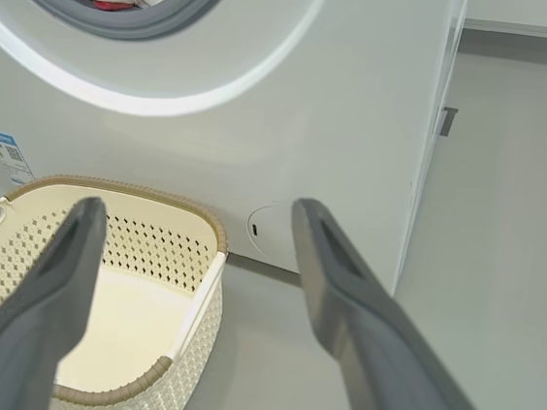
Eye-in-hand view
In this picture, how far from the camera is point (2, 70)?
Somewhere near 52.0 centimeters.
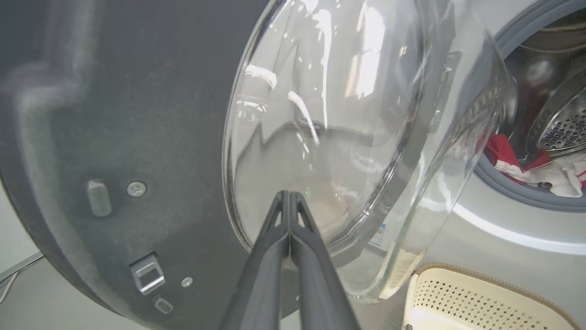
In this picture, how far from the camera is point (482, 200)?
Somewhere near 40.3 centimeters.
